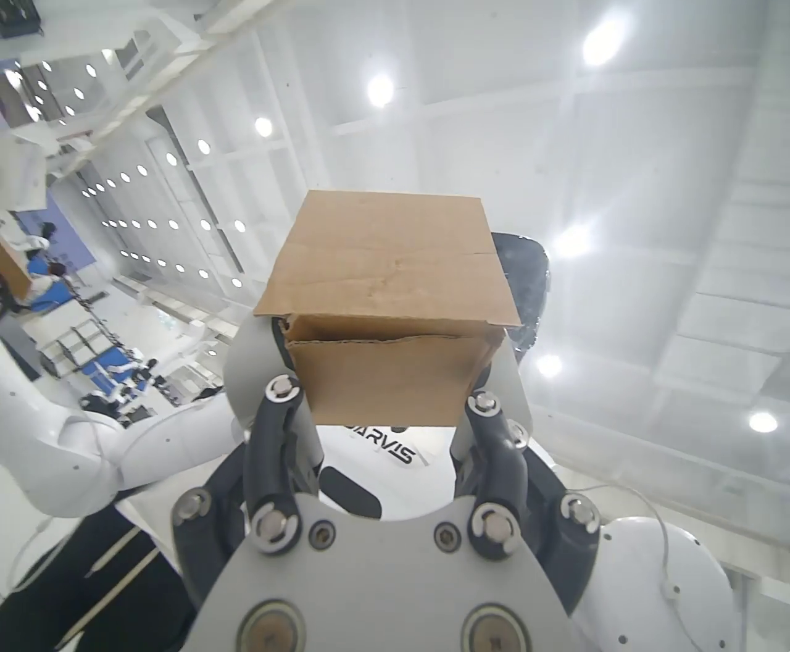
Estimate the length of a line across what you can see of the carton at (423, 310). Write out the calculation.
Physical span: about 8.5 cm
Edge pixels: (257, 306), (518, 313)
Span in pixels = sqrt((518 - 257)^2 + (313 - 306)^2) = 261 px
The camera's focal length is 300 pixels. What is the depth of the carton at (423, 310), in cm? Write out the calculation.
Depth = focal length * physical span / span in pixels = 300 * 8.5 / 261 = 9.8 cm
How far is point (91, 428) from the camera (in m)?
0.363
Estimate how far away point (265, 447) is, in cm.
7.4
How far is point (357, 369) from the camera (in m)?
0.106
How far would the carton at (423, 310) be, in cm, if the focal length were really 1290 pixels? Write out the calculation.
Depth = focal length * physical span / span in pixels = 1290 * 8.5 / 261 = 42.0 cm
